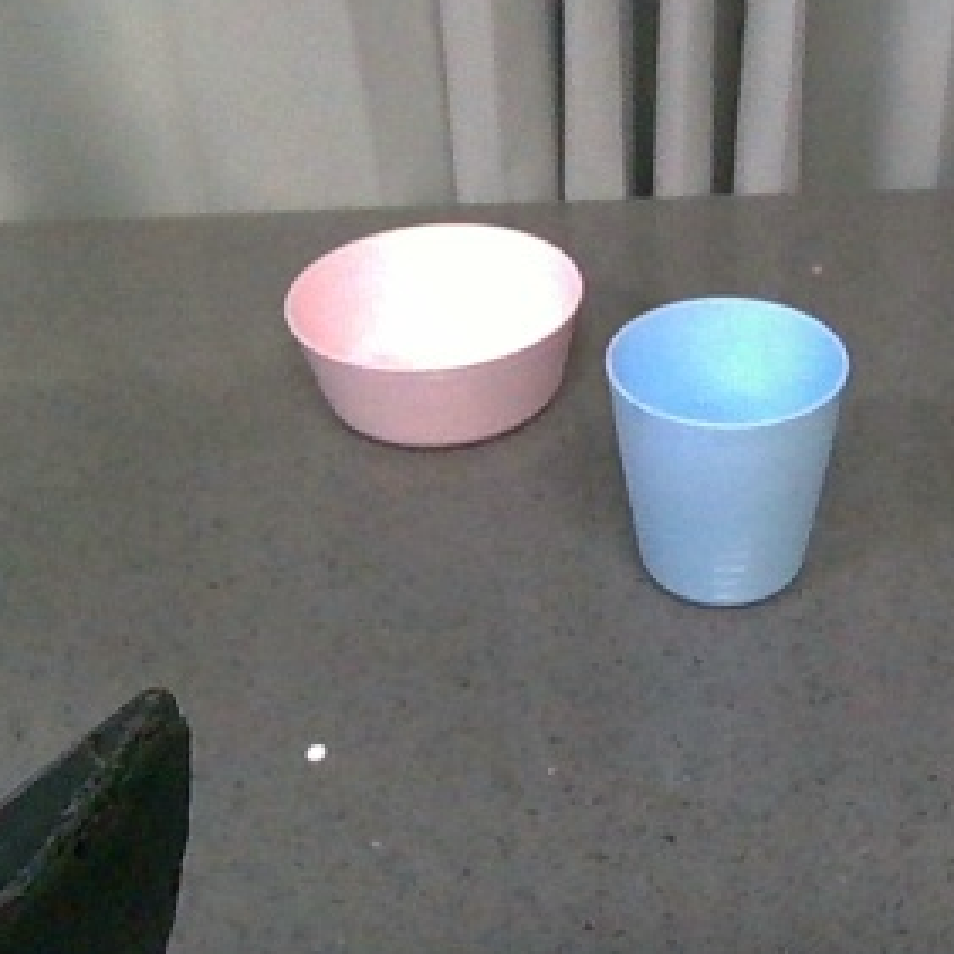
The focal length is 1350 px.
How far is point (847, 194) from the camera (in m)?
0.72
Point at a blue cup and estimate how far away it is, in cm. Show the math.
Location: (732, 383)
Edge pixels: (727, 299), (727, 603)
Size in the image = 603 − 299 = 304 px
Real size ≈ 10.2 cm
Distance from the camera = focal length × real size ÷ size in the image = 1350 × 10.2 ÷ 304 = 45.3 cm
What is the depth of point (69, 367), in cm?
58.9
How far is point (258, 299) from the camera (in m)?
0.64
